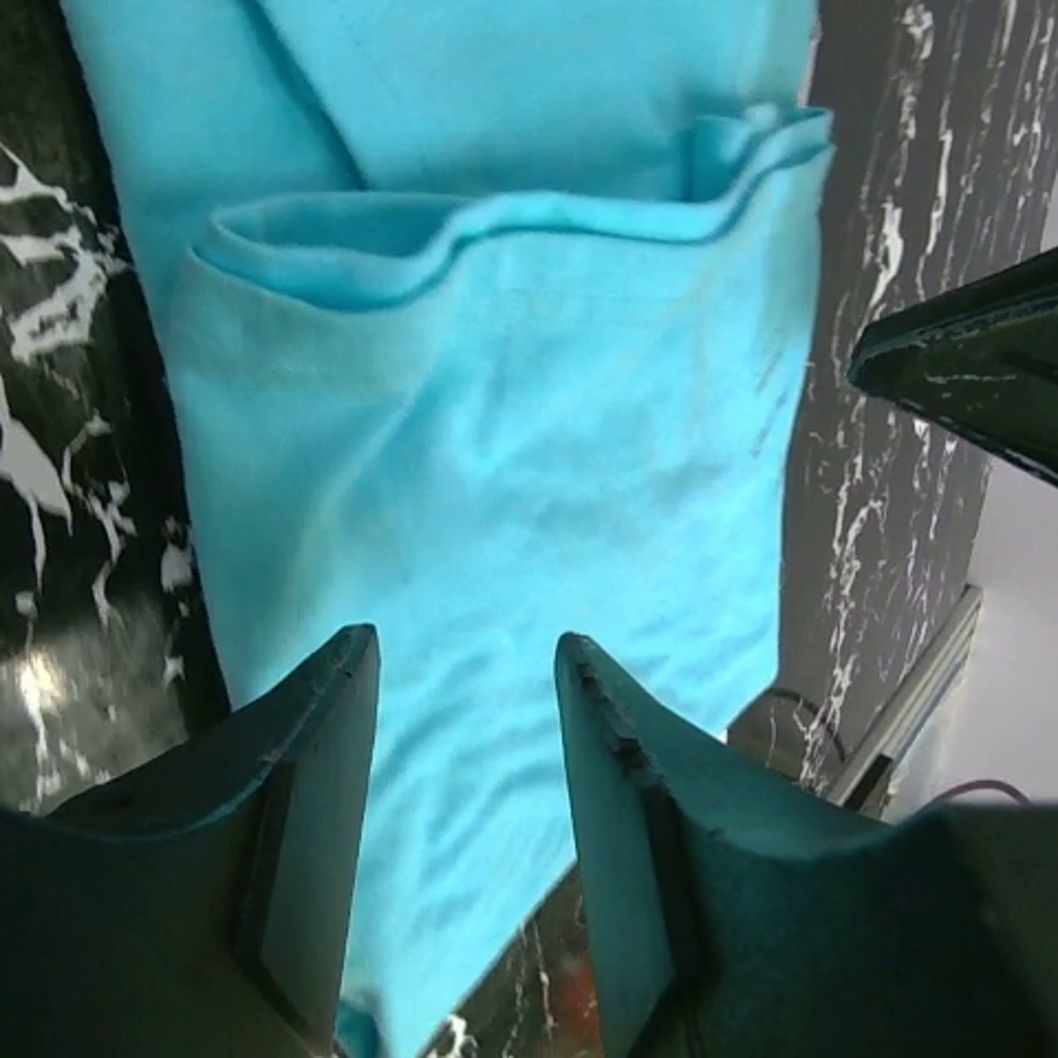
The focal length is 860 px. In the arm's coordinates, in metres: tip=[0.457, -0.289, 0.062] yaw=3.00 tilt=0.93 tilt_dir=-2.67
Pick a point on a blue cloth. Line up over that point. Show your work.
Blue cloth: at (477, 254)
Spot straight below the gripper: (363, 601)
Error right in the image ≈ 0.019 m
Error up in the image ≈ 0.063 m
Image right, in the arm's axes = (cos(yaw), sin(yaw)) = (cos(3.00), sin(3.00)) = (-0.990, 0.141)
Image up, in the arm's axes = (-sin(yaw), cos(yaw)) = (-0.141, -0.990)
Move = error right × image right + error up × image up = 0.019 × (-0.990, 0.141) + 0.063 × (-0.141, -0.990) = (-0.028, -0.060) m
New position = tip + move = (0.457, -0.289) + (-0.028, -0.060) = (0.429, -0.349) m
Length of the move = √((-0.028)² + (-0.060)²) = 0.066 m
Lined up already (within 0.02 m)? 0.066 ≥ 0.02, so no
